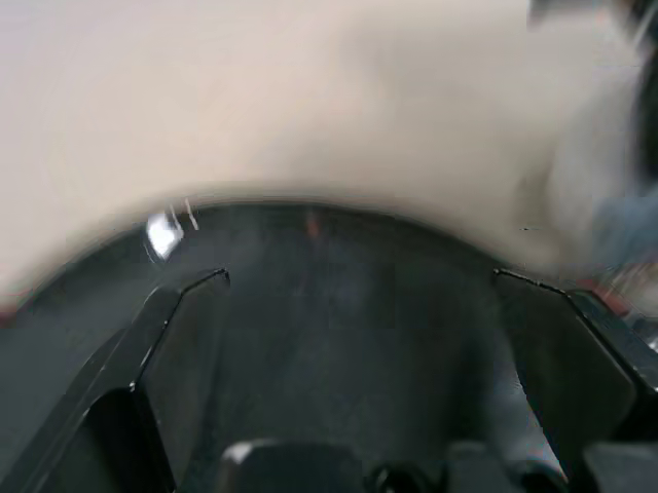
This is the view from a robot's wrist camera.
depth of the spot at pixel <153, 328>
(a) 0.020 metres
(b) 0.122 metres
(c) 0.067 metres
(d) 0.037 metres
c
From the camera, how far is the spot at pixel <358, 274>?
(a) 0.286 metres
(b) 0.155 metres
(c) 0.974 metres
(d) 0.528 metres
b
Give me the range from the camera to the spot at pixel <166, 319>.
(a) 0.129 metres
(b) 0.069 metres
b
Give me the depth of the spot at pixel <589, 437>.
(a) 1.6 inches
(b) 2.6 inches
b
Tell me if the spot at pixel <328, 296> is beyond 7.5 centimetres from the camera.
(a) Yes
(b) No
a
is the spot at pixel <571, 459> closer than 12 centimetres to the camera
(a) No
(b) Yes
b
